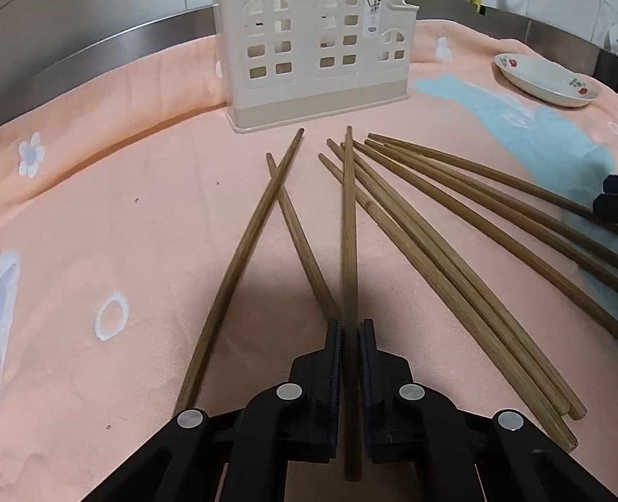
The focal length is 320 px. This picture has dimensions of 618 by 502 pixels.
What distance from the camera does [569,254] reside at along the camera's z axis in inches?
5.95

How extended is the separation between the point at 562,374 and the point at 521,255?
0.243 ft

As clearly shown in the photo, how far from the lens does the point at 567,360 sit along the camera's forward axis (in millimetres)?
110

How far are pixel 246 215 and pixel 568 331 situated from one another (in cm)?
19.4

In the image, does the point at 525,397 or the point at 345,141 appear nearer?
the point at 525,397

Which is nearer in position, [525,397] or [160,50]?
[525,397]

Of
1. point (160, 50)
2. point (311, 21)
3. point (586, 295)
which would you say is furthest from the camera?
point (160, 50)

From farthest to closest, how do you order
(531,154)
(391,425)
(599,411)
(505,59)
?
(505,59) → (531,154) → (599,411) → (391,425)

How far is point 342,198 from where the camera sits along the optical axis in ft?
0.646

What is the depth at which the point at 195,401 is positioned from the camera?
11.8 centimetres

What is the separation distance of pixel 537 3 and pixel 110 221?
801mm

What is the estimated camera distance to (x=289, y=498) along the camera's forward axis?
91mm

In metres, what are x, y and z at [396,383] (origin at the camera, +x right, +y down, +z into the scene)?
(0.023, 0.036, 0.080)

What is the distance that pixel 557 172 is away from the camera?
21.3 cm

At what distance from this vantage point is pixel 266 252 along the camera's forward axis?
6.73 inches

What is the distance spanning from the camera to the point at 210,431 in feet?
0.219

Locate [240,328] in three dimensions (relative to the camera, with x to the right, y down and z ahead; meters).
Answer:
(-0.032, 0.035, 0.141)

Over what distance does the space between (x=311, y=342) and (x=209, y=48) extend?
302 mm

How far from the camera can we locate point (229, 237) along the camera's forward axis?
0.593 feet

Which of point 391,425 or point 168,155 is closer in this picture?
point 391,425

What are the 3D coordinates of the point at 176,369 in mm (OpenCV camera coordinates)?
(-60, 52, 128)

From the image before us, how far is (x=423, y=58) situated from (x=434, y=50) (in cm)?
2.8

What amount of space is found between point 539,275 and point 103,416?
237mm
